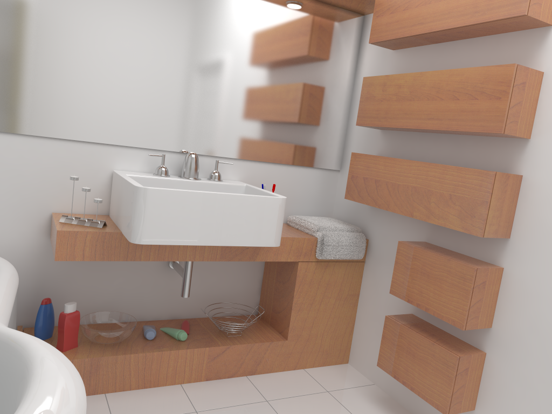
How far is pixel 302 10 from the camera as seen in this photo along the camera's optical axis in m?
2.53

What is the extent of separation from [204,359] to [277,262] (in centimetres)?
64

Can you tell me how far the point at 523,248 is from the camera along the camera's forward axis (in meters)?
1.78

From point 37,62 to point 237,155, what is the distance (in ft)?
3.28

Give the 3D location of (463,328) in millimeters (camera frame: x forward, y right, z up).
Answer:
(1803, 707, -458)

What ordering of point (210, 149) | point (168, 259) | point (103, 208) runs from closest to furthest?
point (168, 259) → point (103, 208) → point (210, 149)

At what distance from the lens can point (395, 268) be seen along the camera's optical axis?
2.14m

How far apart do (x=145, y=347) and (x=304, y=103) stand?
58.6 inches

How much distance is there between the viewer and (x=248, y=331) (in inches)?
97.7

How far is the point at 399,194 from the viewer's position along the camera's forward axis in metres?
2.15

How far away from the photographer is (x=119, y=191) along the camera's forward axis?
2.04 meters

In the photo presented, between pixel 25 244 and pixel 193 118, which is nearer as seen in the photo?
pixel 25 244

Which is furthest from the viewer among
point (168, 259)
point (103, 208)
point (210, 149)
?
point (210, 149)

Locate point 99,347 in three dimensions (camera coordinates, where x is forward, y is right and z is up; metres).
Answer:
(2.09, -0.77, -0.62)

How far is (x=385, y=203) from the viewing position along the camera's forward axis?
222cm

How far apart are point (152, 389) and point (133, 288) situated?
51 centimetres

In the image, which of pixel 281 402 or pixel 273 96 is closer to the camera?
pixel 281 402

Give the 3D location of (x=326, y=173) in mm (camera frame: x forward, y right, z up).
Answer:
(2792, 294, 197)

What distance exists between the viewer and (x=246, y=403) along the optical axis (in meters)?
2.12

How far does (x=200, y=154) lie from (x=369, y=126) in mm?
866

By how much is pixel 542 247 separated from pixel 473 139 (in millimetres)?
532

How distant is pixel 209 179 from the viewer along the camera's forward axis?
7.79ft

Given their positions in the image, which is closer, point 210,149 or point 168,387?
point 168,387
